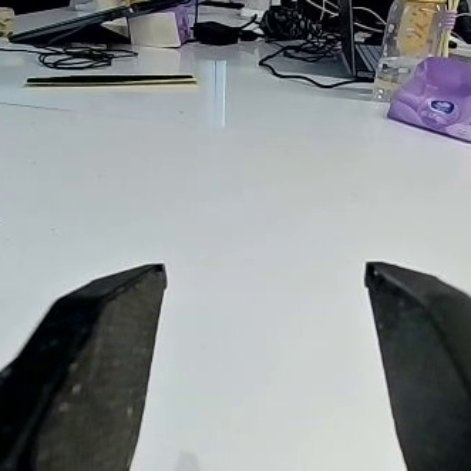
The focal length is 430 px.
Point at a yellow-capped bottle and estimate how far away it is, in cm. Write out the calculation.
Pixel: (420, 17)
Endpoints: (387, 15), (451, 29)
Apparent size = sqrt((451 - 387)^2 + (29 - 15)^2) = 66 px
Physical size ≈ 8.4 cm
Depth = focal length * physical size / apparent size = 430 * 8.4 / 66 = 54.7 cm
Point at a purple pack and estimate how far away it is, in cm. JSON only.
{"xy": [454, 100], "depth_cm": 49.4}
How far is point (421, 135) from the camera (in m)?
0.512
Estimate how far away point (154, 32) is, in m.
0.787
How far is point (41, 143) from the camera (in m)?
0.385
